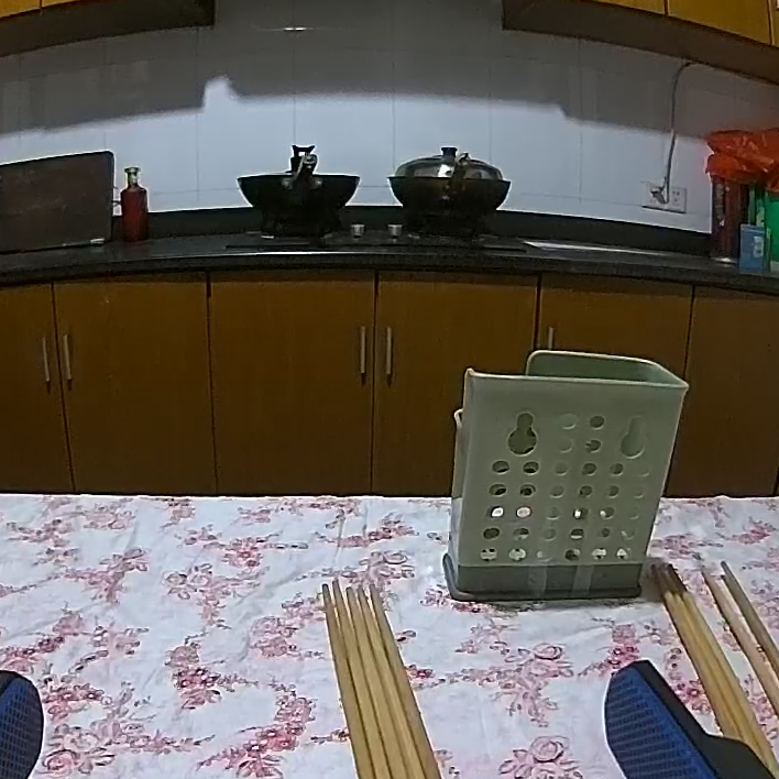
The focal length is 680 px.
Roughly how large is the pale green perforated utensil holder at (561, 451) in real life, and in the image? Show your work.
Actual span ~ 15.5 cm
Edge pixels: (556, 597), (575, 353)
Apparent span = sqrt((575 - 556)**2 + (597 - 353)**2) = 245 px
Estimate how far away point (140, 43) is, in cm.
174.9
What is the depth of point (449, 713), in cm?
31.6
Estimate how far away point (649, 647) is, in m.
0.356
